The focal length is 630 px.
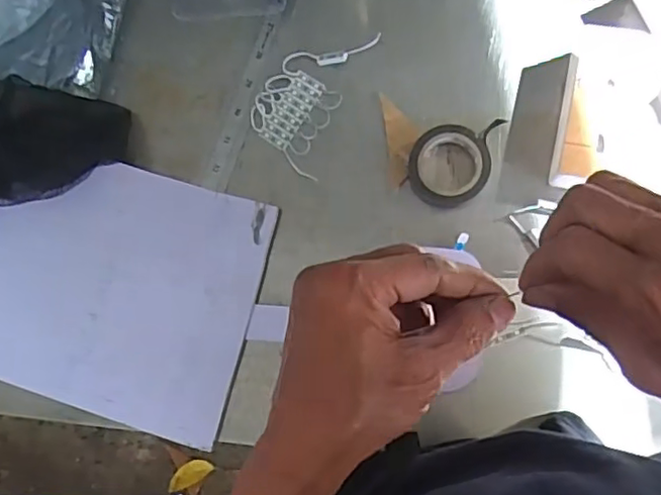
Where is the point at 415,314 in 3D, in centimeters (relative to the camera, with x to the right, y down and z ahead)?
(4.5, 3.5, 32.8)

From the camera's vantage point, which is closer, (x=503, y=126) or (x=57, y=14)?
(x=503, y=126)

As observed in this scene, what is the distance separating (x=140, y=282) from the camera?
513 mm

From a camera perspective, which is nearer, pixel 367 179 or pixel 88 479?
pixel 367 179

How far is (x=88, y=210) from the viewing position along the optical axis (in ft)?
1.698

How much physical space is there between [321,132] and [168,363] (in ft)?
0.736

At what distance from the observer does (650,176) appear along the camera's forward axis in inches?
18.44

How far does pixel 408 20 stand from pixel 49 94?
0.304 m

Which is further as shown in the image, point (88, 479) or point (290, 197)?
point (88, 479)

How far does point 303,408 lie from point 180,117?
0.338 metres

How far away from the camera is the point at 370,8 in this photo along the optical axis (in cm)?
50.5

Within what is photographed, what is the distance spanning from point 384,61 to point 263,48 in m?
0.103

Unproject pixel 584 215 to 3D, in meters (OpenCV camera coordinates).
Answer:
(0.111, -0.014, 0.275)

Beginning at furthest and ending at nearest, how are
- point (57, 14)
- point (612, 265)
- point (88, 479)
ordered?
point (88, 479) → point (57, 14) → point (612, 265)

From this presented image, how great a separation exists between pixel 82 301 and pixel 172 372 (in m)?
0.095

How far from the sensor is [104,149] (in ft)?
1.733

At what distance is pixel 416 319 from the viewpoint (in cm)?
32.9

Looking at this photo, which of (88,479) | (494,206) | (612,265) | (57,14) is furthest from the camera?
(88,479)

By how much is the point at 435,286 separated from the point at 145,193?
0.305 metres

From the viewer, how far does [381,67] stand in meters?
0.504

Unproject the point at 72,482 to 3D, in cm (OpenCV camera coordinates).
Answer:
(-53.4, 48.6, 130.0)

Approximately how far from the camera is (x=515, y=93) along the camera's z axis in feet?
1.617

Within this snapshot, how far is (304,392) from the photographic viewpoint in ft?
0.877
